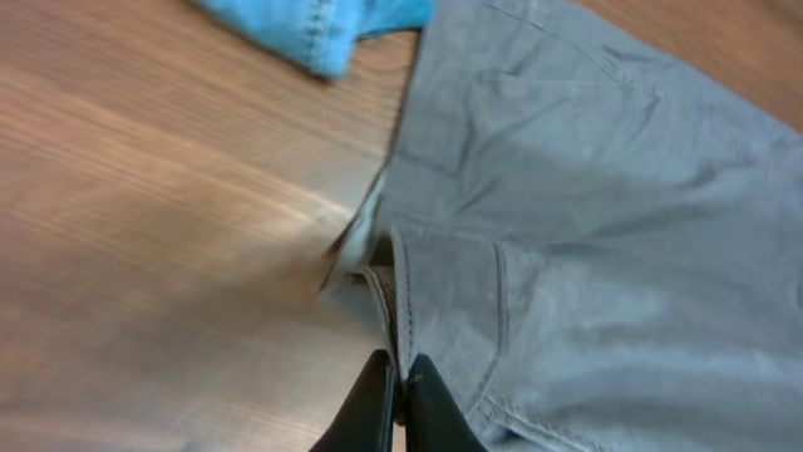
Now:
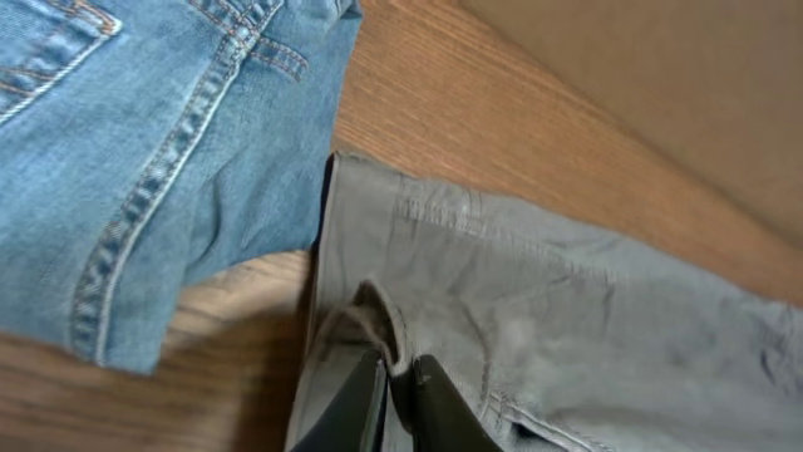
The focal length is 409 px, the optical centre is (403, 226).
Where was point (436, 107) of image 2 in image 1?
out of view
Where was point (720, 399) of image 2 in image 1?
[757, 213]
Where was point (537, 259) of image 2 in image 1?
[600, 70]
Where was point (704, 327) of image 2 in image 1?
[757, 154]
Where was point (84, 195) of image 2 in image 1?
out of view
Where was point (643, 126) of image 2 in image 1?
out of view
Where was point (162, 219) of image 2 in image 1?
out of view
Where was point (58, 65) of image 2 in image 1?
out of view
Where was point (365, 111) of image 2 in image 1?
out of view
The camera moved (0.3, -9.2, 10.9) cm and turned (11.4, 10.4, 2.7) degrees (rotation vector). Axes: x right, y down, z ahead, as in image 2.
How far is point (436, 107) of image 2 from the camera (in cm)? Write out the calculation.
Match in image 1: out of view, so can't triangulate
Estimated depth: about 28.4 cm
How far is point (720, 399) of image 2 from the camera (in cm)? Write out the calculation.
Match in image 1: (757, 213)
Lens distortion: small
With the camera's turn undone = (757, 213) rotated by (-11.4, -10.4, -2.7) degrees = (647, 278)
Parallax in y = 278 - 399 = -121 px
Pixels from centre = 278 - 226 = 52 px
Depth = (focal length * move down - pixels from centre * move ahead) / parallax = (409 * (-9.2) - 52 * 10.9) / (-121) = (-3762.8 - 566.8) / (-121) = -4329.6 / (-121) = 35.8 cm
